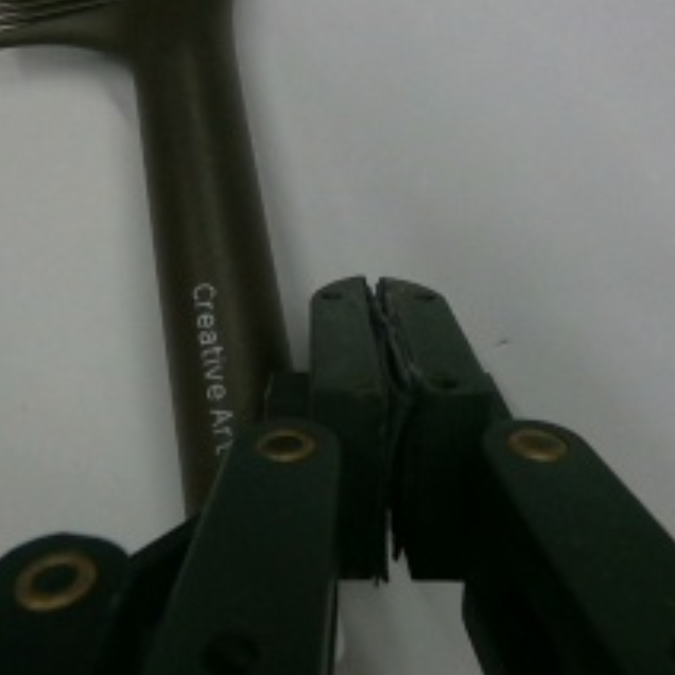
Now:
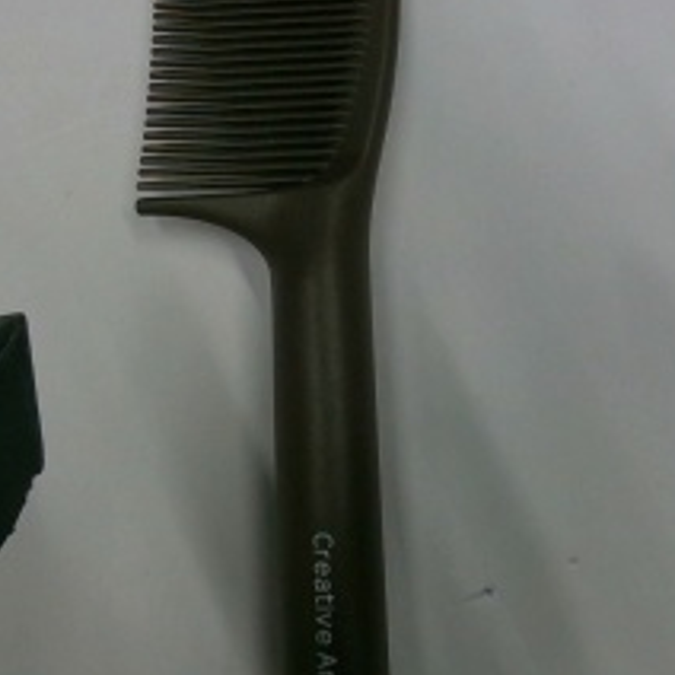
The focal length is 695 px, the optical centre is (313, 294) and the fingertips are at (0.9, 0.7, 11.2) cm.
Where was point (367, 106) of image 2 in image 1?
out of view
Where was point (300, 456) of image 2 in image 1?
[174, 220]
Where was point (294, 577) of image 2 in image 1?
[179, 335]
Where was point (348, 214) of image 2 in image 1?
[206, 5]
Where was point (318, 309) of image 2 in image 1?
[178, 77]
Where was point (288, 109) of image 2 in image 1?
out of view
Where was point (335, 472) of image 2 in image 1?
[210, 222]
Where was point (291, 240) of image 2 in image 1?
[149, 35]
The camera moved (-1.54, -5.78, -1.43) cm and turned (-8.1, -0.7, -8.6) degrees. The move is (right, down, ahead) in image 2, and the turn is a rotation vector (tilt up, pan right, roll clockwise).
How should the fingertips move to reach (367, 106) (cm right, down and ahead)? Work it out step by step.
In image 1: out of view, so can't triangulate
Depth by eye ~ 13.8 cm
Right of the camera = (x - centre x) * depth / focal length = (367 - 313) * 13.8 / 695 = 1.1 cm
Down from the camera = (y - centre y) * depth / focal length = (106 - 294) * 13.8 / 695 = -3.7 cm
From the fingertips = (right, down, depth) - fingertips = (1.1, -3.7, 13.8) - (0.9, 0.7, 11.2) = (0.2, -4.4, 2.6) cm
Would the fingertips close on that exact spot? no
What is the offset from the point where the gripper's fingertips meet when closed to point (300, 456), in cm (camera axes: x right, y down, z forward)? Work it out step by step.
In image 1: (174, 220)
Lens distortion: small
Corrected for the turn = (174, 220) rotated by (8.1, 0.7, 8.6) degrees = (200, 99)
Shift in y = 99 - 456 = -357 px
Pixels from centre = 99 - 294 = -195 px
Depth = (focal length * move down - pixels from centre * move ahead) / shift = (695 * (-5.78) - (-195) * (-1.43)) / (-357) = (-4017.1 - 278.85) / (-357) = -4295.95 / (-357) = 12.0 cm
Right of the camera = (x - centre x) * depth / focal length = (300 - 313) * 12.0 / 695 = -0.2 cm
Down from the camera = (y - centre y) * depth / focal length = (456 - 294) * 12.0 / 695 = 2.8 cm
From the fingertips = (right, down, depth) - fingertips = (-0.2, 2.8, 12.0) - (0.9, 0.7, 11.2) = (-1.1, 2.1, 0.8) cm
Would the fingertips close on that exact spot? no
